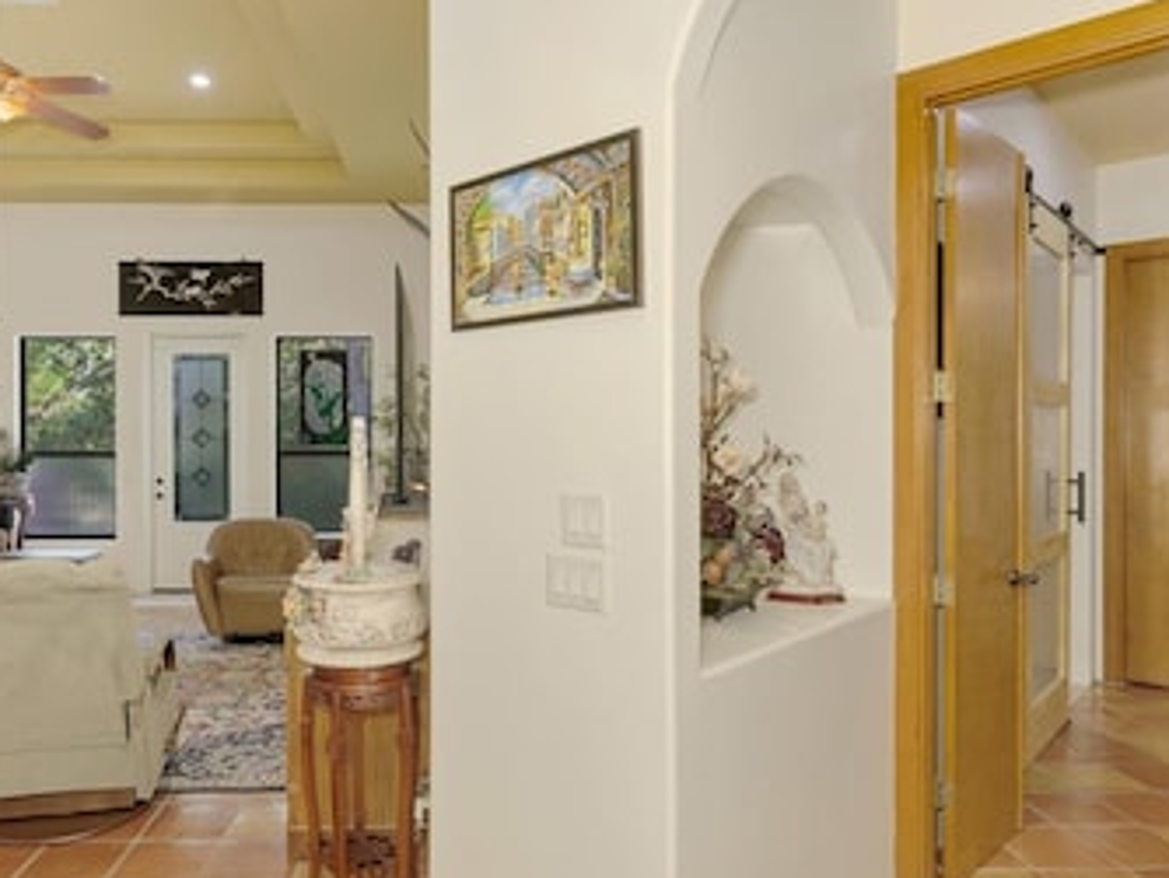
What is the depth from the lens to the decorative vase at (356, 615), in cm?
249.6
